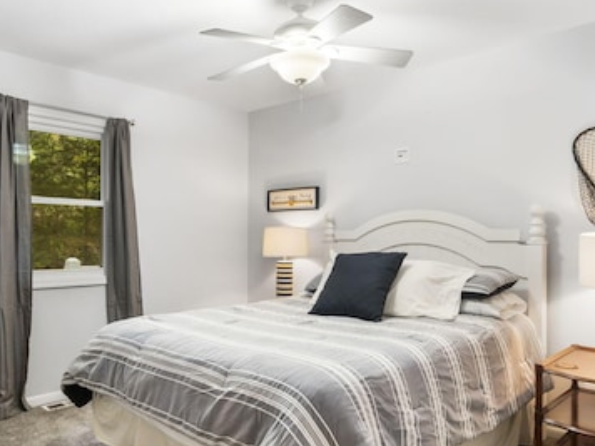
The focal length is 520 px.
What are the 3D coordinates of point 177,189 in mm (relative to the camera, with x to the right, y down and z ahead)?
(-1035, -283, 4372)

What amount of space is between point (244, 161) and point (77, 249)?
180 centimetres

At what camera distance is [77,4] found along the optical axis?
2703mm

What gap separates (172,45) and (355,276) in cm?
186

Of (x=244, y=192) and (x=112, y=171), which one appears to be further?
(x=244, y=192)

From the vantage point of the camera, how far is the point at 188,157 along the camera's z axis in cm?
446

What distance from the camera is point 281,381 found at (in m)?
1.78

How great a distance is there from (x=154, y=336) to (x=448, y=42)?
8.23ft

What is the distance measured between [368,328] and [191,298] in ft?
7.40

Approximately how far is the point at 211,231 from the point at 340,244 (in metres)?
1.23

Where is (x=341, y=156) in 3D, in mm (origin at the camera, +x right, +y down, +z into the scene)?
(345, -537, 4253)

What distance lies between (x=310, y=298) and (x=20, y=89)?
2468 millimetres

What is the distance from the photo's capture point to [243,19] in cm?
291

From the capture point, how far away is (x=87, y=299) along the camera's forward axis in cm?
379

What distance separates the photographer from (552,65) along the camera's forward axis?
3228 millimetres

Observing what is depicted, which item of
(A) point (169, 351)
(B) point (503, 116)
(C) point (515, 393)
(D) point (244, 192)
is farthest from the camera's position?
(D) point (244, 192)

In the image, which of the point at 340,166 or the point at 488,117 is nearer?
the point at 488,117

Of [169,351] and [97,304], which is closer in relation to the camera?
[169,351]

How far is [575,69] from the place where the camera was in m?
3.15

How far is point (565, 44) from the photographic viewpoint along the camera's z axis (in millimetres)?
3183

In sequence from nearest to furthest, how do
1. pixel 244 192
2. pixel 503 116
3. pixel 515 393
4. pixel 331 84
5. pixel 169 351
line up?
1. pixel 169 351
2. pixel 515 393
3. pixel 503 116
4. pixel 331 84
5. pixel 244 192

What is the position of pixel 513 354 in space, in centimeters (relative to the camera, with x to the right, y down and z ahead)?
(110, 68, 272)

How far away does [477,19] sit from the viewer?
3012 mm
